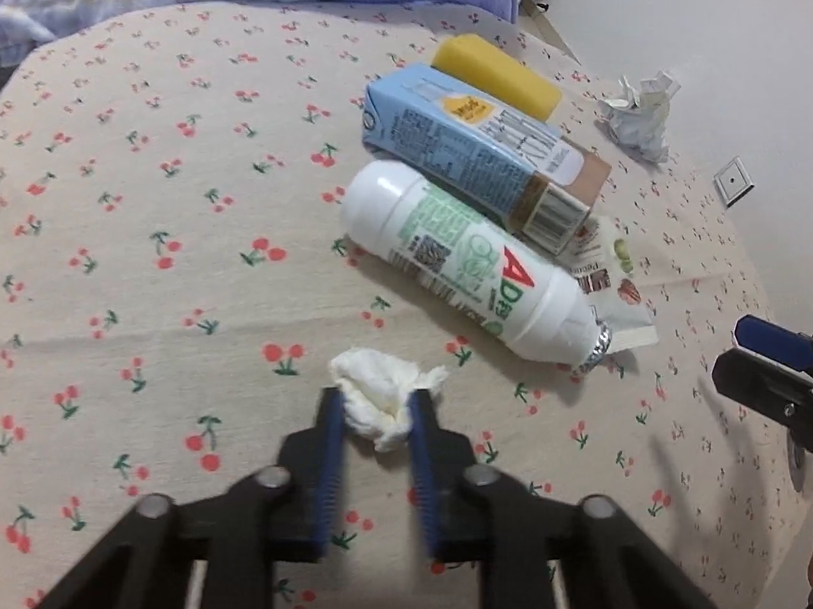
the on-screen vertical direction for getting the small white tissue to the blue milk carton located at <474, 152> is up
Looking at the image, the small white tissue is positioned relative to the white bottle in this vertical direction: down.
